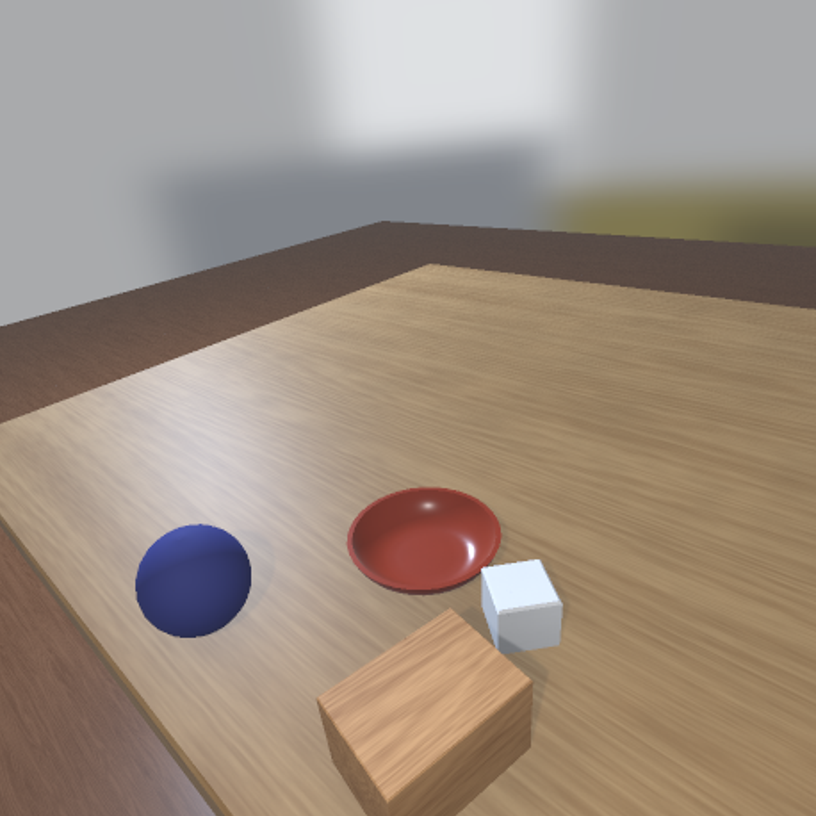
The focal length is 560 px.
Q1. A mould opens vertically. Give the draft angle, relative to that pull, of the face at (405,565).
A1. 90 deg.

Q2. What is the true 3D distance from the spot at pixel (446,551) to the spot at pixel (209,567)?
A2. 13.2 cm.

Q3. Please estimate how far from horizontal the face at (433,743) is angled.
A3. 0 deg.

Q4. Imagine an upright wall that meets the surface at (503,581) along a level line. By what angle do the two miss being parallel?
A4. 90 deg.

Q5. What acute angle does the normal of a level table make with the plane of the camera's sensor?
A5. 27 deg.

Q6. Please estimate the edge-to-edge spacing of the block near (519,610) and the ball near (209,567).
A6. 11.9 cm.

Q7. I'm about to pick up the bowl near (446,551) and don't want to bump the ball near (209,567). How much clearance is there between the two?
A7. 5.2 cm.

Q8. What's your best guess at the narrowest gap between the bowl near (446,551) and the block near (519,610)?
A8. 0.5 cm.

